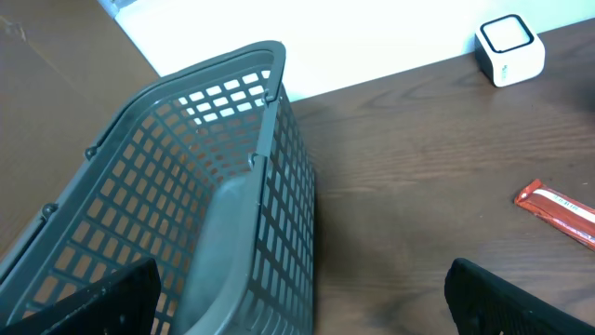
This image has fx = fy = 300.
Query: Give the horizontal offset in the image from the fingertips to the reddish packet at (561, 210). A rough figure will do.
Result: 13 inches to the right
Query: Along the direction of approach, how far does the reddish packet at (561, 210) lie ahead of the tips? A rough figure will do.
Result: 10 inches
